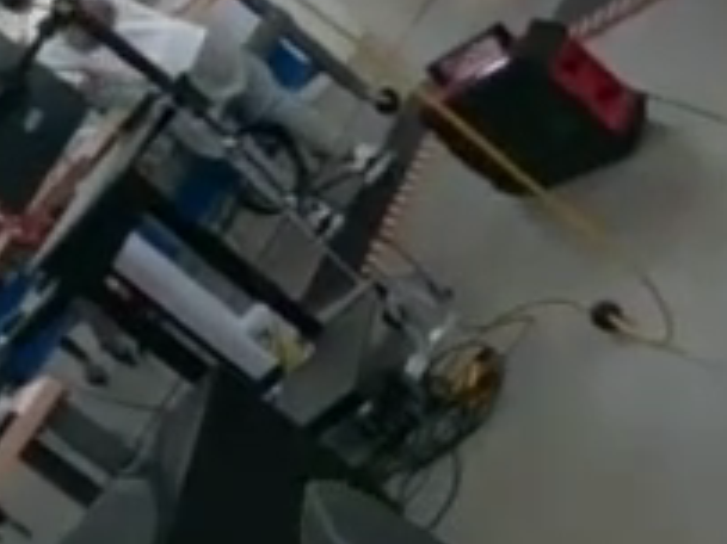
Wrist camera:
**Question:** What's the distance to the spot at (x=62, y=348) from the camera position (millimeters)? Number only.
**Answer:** 3403

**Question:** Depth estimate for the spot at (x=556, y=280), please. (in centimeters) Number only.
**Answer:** 291

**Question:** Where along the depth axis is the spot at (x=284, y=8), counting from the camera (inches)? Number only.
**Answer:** 197

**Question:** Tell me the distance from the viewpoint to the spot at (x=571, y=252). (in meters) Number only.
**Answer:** 2.96

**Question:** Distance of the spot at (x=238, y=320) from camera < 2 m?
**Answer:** no

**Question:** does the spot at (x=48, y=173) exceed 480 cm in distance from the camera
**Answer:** no

